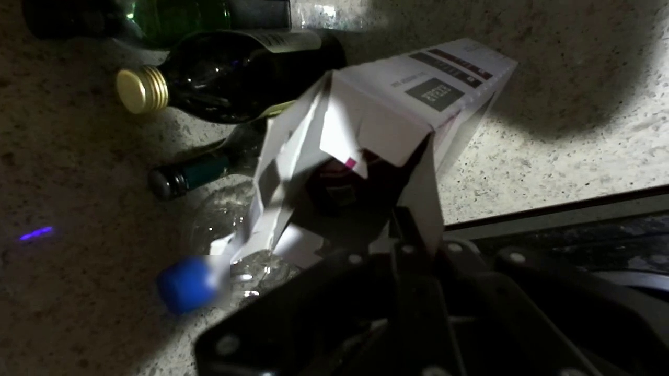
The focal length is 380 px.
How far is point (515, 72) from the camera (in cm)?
36.9
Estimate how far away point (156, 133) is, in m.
0.378
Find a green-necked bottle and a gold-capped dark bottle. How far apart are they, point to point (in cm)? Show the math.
Green-necked bottle: at (149, 24), depth ≈ 34.1 cm
Gold-capped dark bottle: at (233, 74), depth ≈ 33.4 cm
Gap in the image plane ≈ 8.9 cm
Depth gap = 34.1 − 33.4 = 0.7 cm
Total distance = √(gap in the image plane² + depth gap²) = √(8.9² + 0.7²) = 8.9 cm
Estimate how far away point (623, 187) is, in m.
0.350
